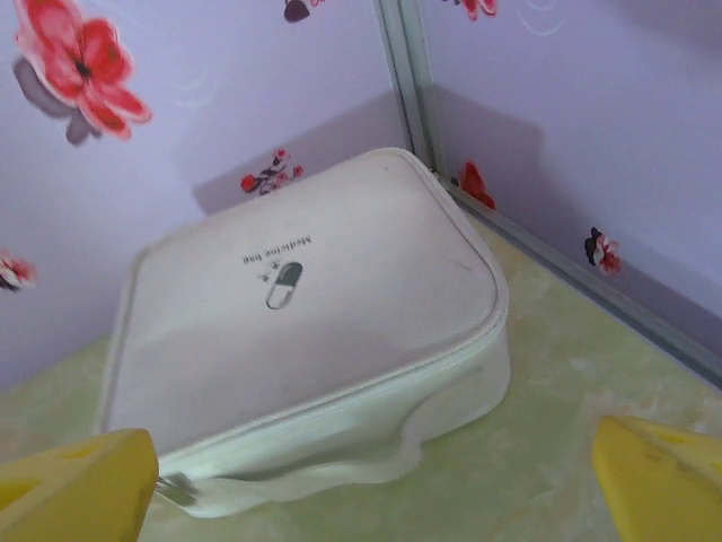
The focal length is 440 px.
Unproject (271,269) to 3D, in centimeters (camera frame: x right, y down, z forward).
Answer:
(-6.6, -0.2, 31.3)

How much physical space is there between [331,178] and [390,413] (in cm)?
20.7

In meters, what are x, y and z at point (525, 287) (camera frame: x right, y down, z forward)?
(0.131, 0.013, 0.357)

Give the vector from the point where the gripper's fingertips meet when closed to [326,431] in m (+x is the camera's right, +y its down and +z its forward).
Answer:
(-0.022, 0.050, 0.145)

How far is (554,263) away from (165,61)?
0.392m

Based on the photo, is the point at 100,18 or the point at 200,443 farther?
the point at 100,18

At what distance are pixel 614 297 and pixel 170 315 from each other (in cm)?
34.2

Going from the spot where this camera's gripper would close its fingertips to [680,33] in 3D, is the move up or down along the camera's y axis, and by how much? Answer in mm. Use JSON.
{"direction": "up", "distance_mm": 164}

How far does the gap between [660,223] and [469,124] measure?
0.696ft

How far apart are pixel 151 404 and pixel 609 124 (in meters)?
0.349

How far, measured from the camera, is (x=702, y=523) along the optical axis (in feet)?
0.214

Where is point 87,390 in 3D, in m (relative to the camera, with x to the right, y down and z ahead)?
(-0.261, 0.111, 0.410)

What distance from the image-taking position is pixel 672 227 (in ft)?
0.987

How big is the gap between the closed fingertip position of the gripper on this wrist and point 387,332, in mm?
151

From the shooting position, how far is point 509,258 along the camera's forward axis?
38.4cm

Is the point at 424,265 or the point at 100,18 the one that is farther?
the point at 100,18

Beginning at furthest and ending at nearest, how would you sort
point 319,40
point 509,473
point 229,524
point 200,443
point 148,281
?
point 319,40, point 148,281, point 229,524, point 509,473, point 200,443

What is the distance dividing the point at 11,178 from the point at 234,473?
0.326 m

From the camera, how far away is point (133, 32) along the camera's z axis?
0.360 meters

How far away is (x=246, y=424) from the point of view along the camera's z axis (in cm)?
22.8

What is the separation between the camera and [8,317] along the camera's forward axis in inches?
16.83

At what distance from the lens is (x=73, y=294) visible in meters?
0.446

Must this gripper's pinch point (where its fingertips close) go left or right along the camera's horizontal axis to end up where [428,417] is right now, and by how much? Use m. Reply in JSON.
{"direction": "right", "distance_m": 0.035}

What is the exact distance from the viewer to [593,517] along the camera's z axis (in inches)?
9.29

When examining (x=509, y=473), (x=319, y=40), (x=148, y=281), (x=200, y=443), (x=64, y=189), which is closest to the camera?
(x=200, y=443)

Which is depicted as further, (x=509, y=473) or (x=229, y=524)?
(x=229, y=524)

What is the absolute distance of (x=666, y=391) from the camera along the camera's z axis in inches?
10.69
